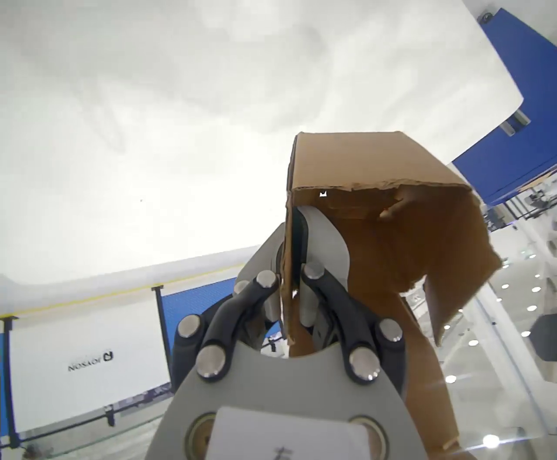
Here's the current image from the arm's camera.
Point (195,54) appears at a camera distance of 16.2 centimetres.
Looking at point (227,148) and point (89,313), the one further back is point (89,313).
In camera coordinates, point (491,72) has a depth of 30.8 centimetres.
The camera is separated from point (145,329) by 242.9 centimetres.
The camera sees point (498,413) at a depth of 283.5 centimetres.
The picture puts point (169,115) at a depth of 19.7 centimetres.
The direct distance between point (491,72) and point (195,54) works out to 43.5 centimetres.
